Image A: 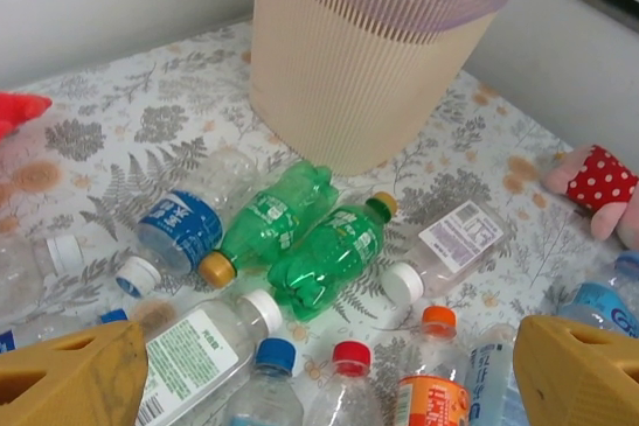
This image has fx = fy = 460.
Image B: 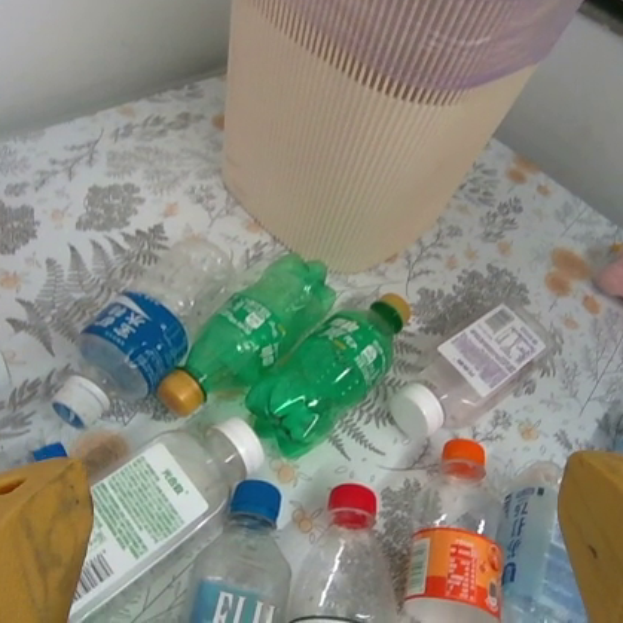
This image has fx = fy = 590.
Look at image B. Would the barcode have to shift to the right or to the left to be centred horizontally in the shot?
Right

